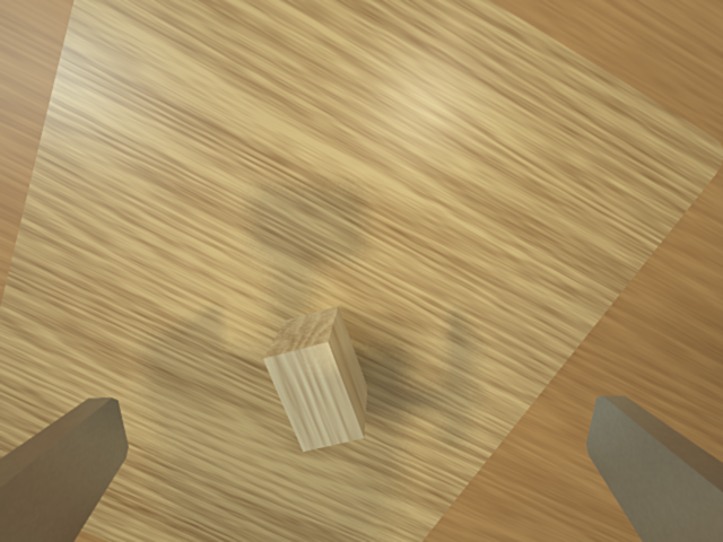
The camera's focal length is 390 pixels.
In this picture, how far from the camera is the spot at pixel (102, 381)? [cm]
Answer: 23.5 centimetres
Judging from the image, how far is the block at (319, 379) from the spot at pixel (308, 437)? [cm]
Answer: 3.3 centimetres
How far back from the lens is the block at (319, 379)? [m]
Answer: 0.178 metres
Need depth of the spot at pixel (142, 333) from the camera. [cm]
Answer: 22.3 centimetres
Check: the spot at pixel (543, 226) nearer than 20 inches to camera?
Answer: yes
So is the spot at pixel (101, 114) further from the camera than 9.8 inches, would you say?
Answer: no
